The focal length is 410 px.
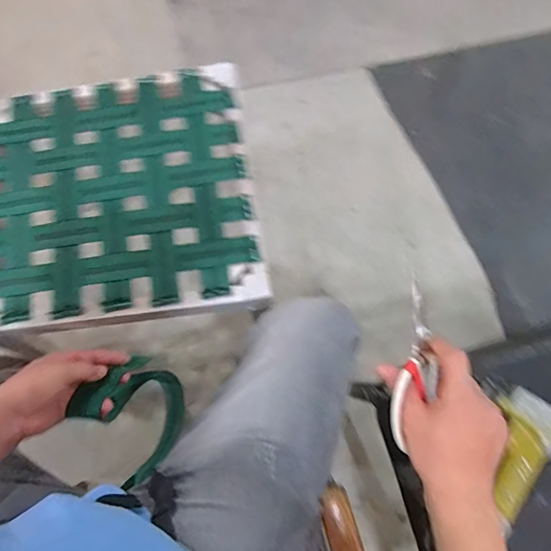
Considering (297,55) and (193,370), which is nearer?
(193,370)

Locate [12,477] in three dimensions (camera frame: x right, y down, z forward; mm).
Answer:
(-313, 239, 496)

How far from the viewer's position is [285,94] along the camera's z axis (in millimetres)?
1262

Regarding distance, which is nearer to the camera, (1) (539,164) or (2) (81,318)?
(2) (81,318)

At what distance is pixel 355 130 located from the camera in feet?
4.009

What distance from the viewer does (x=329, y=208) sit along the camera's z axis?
115.3 centimetres

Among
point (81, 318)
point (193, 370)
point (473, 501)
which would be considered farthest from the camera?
point (193, 370)

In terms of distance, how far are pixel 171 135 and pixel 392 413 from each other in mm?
567

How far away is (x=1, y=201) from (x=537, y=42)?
1715 mm

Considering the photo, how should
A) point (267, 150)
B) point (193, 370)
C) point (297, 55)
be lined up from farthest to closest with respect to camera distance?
point (297, 55), point (267, 150), point (193, 370)

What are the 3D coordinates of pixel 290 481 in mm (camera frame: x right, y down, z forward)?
(15, 213, 434)

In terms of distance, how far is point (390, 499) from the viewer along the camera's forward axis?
94.5 cm

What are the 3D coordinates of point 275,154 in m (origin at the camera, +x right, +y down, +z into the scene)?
(0.000, -0.358, 1.202)

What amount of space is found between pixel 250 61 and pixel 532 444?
132.9 centimetres

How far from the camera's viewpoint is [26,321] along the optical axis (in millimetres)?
618

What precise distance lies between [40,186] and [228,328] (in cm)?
52.7

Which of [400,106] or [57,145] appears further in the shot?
[400,106]

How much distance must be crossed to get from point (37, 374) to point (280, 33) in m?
1.307

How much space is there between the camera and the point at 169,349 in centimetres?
103.0

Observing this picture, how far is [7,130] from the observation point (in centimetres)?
70.3

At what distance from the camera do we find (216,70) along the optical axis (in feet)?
2.446

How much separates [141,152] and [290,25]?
942 mm

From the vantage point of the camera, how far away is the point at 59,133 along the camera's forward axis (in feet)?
2.299
